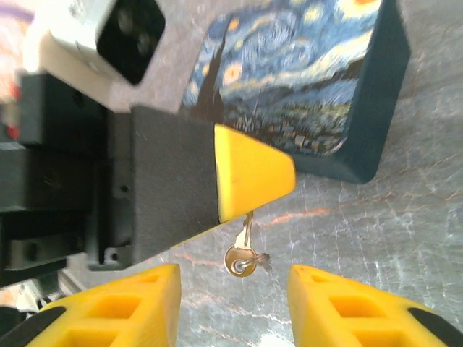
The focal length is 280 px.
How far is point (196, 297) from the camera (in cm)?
29.3
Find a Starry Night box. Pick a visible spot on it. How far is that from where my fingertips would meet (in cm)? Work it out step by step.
Where the fingertips would meet: at (235, 277), depth ~ 9.3 cm
Starry Night box: at (302, 75), depth ~ 19.2 cm
Forward = object depth - fingertip depth = 19.2 - 9.3 = 9.9 cm
Right of the fingertips ~ 4.6 cm
Down from the fingertips ~ -10.0 cm
Distance = sqrt(forward**2 + right**2 + down**2) = sqrt(9.9**2 + 4.6**2 + (-10.0)**2) = 14.8 cm
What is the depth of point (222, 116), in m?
0.23
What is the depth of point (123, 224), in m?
0.11
